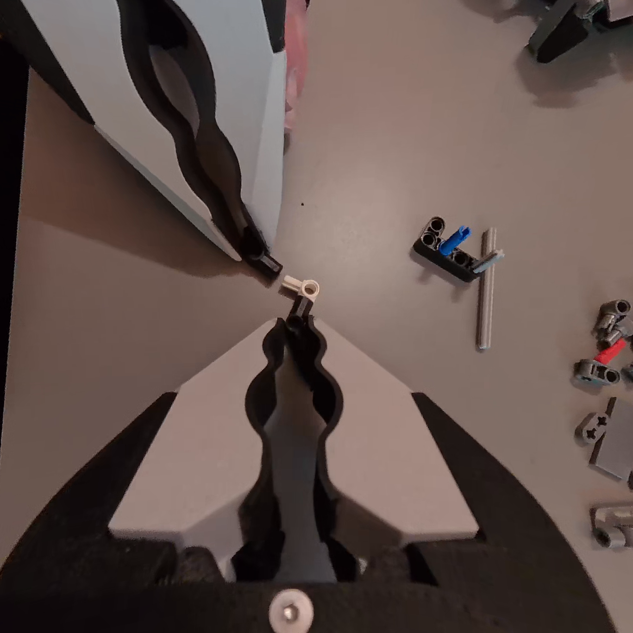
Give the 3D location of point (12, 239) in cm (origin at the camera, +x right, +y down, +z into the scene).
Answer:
(-18.2, -4.5, 21.8)

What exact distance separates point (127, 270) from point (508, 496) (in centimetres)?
15.1

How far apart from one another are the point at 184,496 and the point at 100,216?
13.6cm

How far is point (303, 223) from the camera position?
0.170m

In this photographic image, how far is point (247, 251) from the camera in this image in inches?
6.21

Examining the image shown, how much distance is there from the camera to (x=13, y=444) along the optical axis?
129 millimetres

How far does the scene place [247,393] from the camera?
0.091 metres

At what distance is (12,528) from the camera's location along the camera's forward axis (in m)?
0.121

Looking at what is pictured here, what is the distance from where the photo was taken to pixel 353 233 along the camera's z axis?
17.3 cm

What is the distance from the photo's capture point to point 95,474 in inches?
2.64

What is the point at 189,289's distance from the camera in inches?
6.09

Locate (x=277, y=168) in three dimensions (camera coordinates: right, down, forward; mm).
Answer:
(-14, -50, 136)

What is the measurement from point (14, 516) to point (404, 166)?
0.707 feet

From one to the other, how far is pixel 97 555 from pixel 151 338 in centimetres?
10.3

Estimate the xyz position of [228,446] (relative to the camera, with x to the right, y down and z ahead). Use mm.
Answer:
(-19, 28, 76)

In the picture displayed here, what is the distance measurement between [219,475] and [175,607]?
0.025 meters

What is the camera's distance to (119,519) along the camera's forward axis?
0.059m
